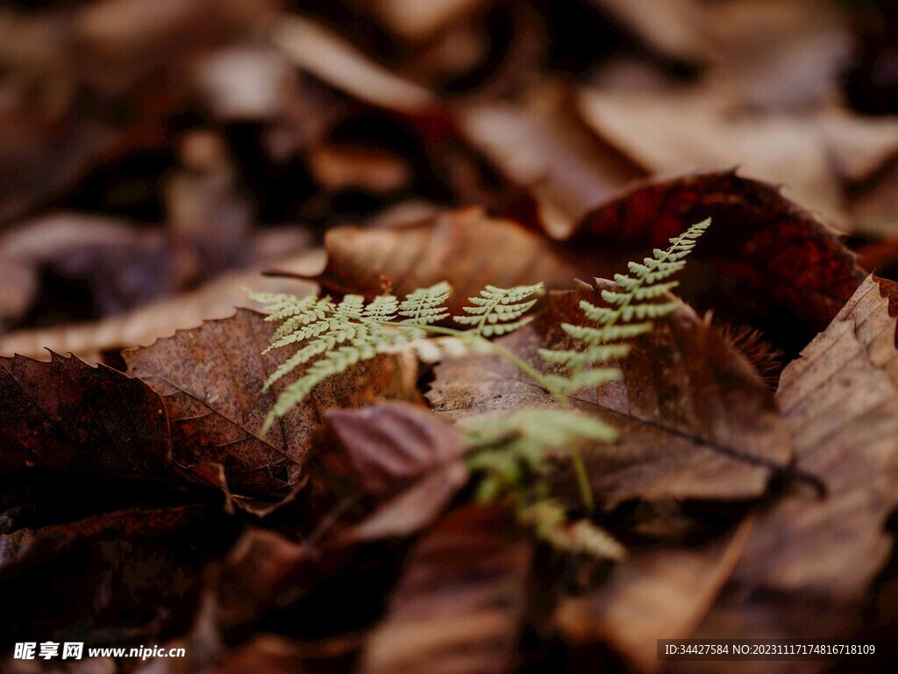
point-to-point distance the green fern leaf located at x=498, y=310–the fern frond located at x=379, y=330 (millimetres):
27
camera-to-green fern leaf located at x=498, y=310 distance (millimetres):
209
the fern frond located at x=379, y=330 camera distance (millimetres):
206
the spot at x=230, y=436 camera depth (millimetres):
228
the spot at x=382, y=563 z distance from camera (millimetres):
188
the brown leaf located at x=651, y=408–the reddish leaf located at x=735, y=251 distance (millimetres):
92
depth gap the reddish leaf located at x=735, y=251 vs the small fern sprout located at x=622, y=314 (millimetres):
66
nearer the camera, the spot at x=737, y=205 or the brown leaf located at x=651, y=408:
brown leaf located at x=651, y=408
